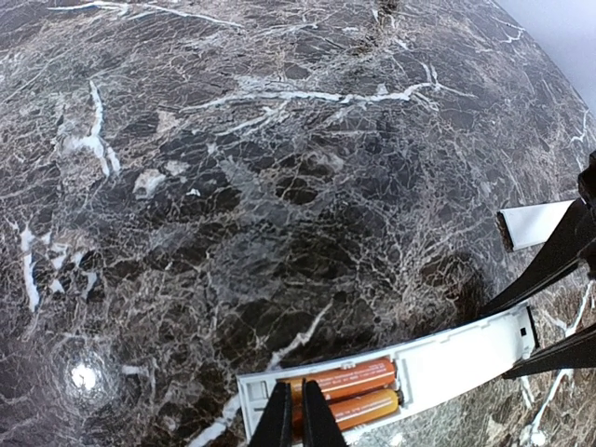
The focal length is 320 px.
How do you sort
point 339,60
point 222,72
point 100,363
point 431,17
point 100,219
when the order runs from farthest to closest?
1. point 431,17
2. point 339,60
3. point 222,72
4. point 100,219
5. point 100,363

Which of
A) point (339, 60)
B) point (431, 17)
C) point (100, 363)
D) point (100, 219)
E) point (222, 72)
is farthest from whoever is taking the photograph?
point (431, 17)

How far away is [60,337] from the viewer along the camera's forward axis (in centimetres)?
10.4

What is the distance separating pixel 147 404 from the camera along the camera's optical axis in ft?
0.34

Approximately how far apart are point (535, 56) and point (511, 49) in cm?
8.4

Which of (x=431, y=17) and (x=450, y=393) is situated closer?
(x=450, y=393)

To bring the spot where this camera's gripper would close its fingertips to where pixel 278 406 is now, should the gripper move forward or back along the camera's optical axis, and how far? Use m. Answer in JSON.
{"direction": "back", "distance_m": 0.017}

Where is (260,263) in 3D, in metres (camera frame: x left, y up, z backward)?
(0.013, -0.016, -0.135)

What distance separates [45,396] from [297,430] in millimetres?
105

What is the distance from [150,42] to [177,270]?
0.15 meters

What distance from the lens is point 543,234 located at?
185 mm

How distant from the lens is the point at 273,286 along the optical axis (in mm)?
133

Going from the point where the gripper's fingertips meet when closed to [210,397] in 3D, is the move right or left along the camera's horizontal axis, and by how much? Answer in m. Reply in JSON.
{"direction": "left", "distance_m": 0.034}

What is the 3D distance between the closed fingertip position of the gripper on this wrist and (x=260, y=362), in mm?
32

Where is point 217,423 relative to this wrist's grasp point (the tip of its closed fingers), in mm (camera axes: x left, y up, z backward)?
(31, -24, -15)

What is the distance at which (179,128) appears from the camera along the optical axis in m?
0.15

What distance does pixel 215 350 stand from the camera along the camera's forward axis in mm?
118

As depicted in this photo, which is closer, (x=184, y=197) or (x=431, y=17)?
(x=184, y=197)

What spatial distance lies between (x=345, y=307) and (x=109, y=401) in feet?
0.36

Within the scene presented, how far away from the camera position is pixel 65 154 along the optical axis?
0.13m

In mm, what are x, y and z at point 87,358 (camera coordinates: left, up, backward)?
(82, -54, -104)

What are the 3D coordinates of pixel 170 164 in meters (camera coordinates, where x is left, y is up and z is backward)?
(0.056, 0.028, -0.142)

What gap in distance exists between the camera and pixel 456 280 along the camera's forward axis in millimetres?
155

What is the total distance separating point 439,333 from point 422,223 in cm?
6.4

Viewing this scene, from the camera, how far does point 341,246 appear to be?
14.7cm

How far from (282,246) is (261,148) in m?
0.05

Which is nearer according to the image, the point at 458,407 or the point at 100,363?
the point at 100,363
